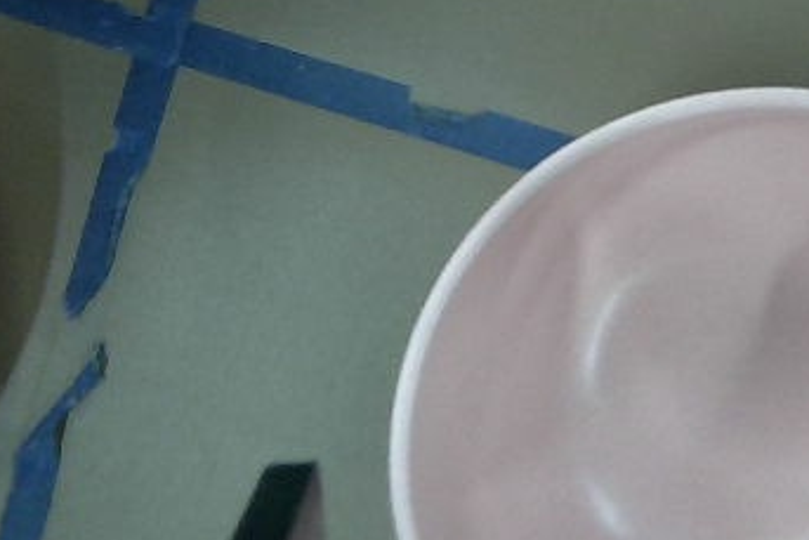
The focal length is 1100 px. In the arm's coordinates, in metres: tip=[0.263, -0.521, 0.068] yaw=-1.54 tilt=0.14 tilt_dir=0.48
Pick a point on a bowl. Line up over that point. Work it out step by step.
Bowl: at (739, 293)
Going straight down, the gripper lands at: (585, 388)
Error right in the picture ≈ 0.033 m
Error up in the picture ≈ 0.020 m
Picture right, in the arm's axes = (cos(yaw), sin(yaw)) = (cos(-1.54), sin(-1.54)) = (0.031, -1.000)
Picture up, in the arm's axes = (-sin(yaw), cos(yaw)) = (1.000, 0.031)
Move = error right × picture right + error up × picture up = 0.033 × (0.031, -1.000) + 0.020 × (1.000, 0.031) = (0.021, -0.032) m
New position = tip + move = (0.263, -0.521) + (0.021, -0.032) = (0.284, -0.553) m
Distance to move = √(0.021² + (-0.032)²) = 0.038 m
Already lined up (within 0.02 m)? 0.038 ≥ 0.02, so no
